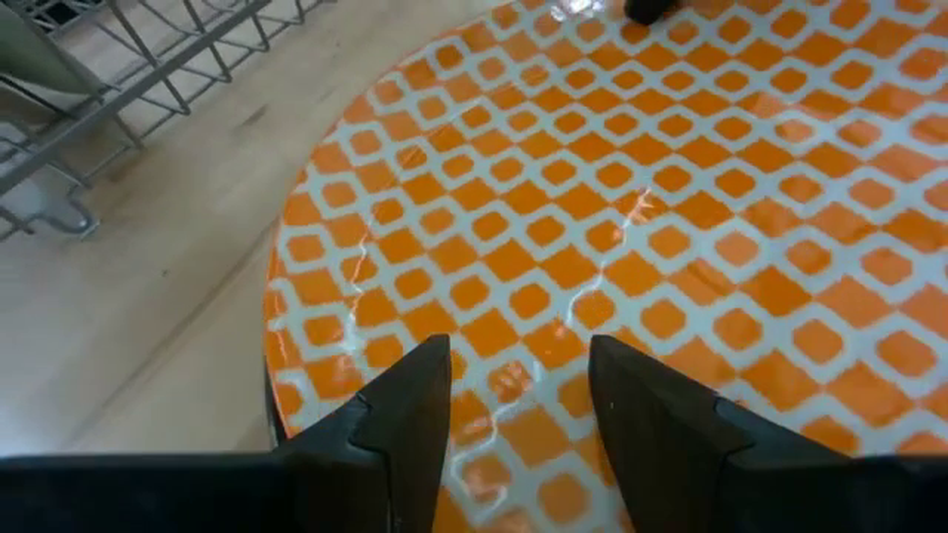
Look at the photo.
**Question:** What's the along-axis gap between the gripper tips and the orange-patterned plate located at [662, 185], in m? Format: JSON
**Answer:** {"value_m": 0.053}

**Question:** How far apart sideways are the gripper tips and the orange-patterned plate located at [662, 185], and in what direction, in m? Format: JSON Count right as positive.
**Answer:** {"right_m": 0.047}

**Question:** Estimate the vertical offset, in the end effector's frame, from the end-effector axis to the orange-patterned plate located at [662, 185]. Report lengths in m. Format: JSON Use signs: + is up.
**Answer:** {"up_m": 0.030}

